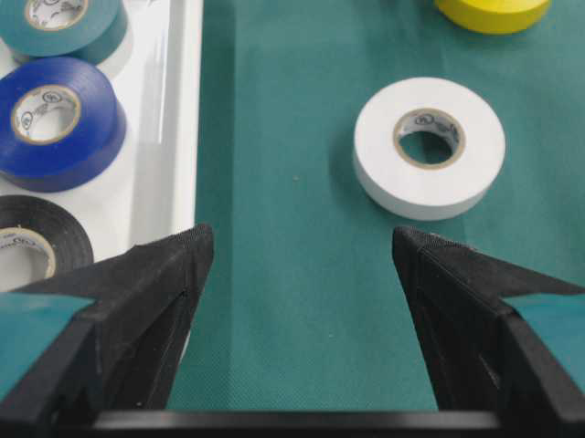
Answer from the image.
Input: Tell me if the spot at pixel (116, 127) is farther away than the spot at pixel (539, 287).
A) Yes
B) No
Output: A
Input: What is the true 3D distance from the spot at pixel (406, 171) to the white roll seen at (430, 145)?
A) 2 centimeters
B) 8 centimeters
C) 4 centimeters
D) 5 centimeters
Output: C
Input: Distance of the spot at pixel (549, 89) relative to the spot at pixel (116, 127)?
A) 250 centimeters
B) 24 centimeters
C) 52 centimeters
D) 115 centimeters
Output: B
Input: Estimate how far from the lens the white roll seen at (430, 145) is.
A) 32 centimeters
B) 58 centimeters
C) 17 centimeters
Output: A
